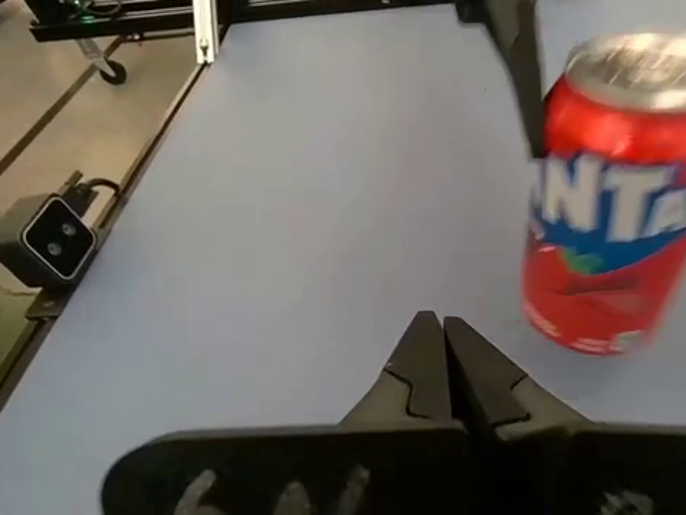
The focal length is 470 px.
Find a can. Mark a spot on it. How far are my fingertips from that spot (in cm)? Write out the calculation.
Where the fingertips would meet: pixel (444, 338), depth: about 10.9 cm
Can: pixel (650, 102), depth: about 14.5 cm
Ahead = object depth - fingertip depth = 14.5 - 10.9 = 3.6 cm
Right of the fingertips: about 6.8 cm
Down from the fingertips: about -6.7 cm
Distance = sqrt(ahead^2 + right^2 + down^2) = sqrt(3.6^2 + 6.8^2 + (-6.7)^2) = 10.2 cm
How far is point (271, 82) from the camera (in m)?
0.490
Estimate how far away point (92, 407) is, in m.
0.258
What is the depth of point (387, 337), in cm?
27.1
